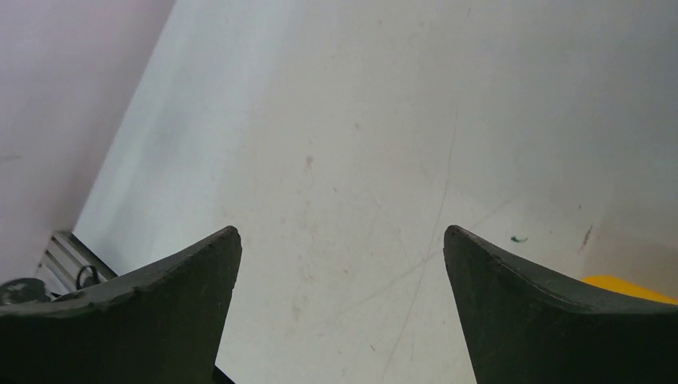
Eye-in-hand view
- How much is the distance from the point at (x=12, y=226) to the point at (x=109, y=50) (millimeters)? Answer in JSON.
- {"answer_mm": 387}
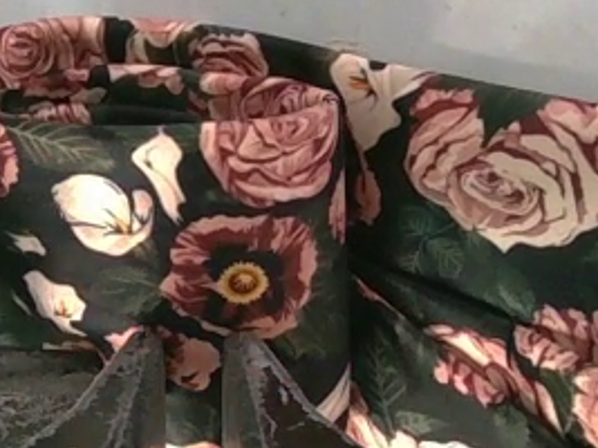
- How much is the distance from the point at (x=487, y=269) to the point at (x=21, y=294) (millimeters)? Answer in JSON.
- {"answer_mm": 72}
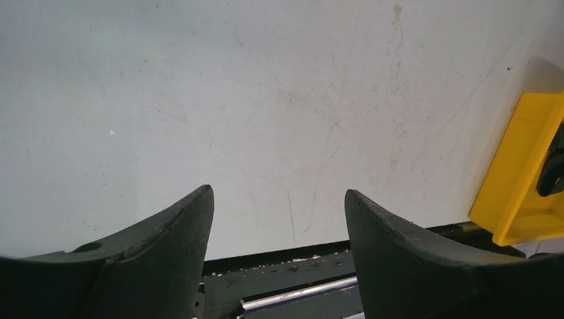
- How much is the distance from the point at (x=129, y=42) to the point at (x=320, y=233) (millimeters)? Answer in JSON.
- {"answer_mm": 269}
